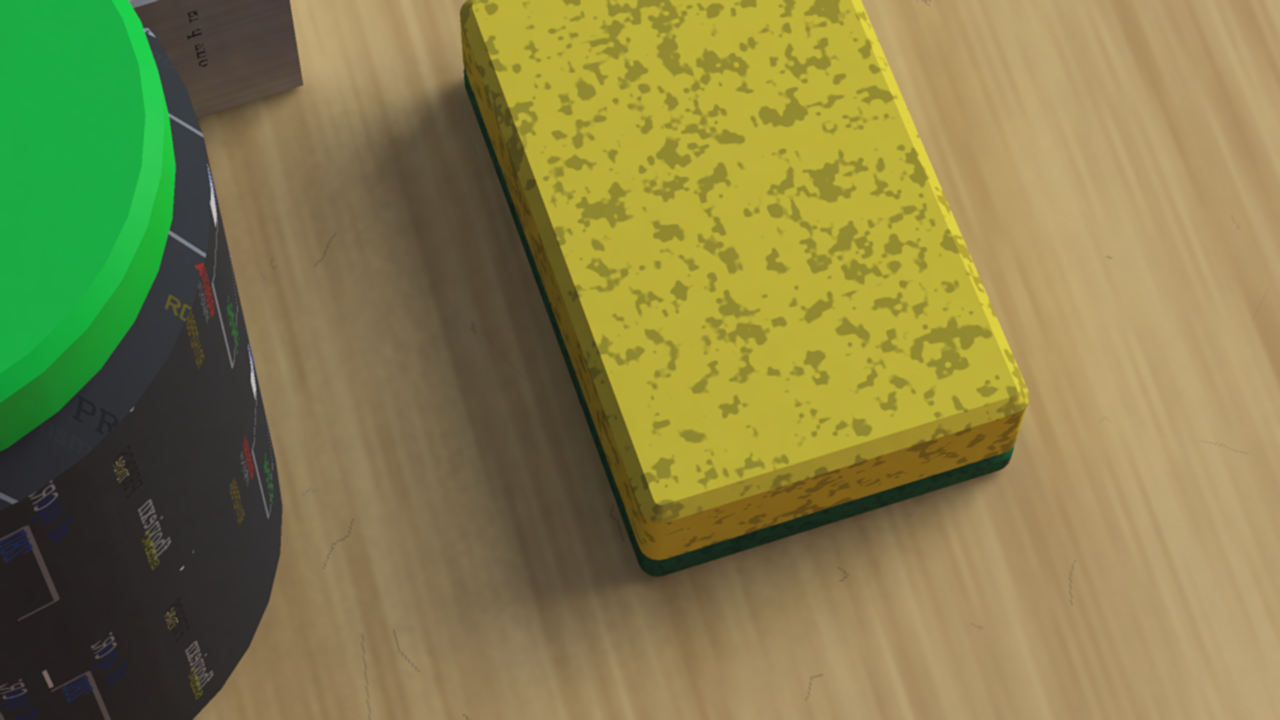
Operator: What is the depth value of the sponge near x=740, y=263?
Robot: around 48.2cm
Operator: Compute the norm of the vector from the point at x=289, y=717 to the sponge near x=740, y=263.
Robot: around 9.6cm
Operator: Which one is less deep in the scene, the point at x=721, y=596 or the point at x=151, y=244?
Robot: the point at x=151, y=244
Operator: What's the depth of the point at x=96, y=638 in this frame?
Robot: around 42.1cm
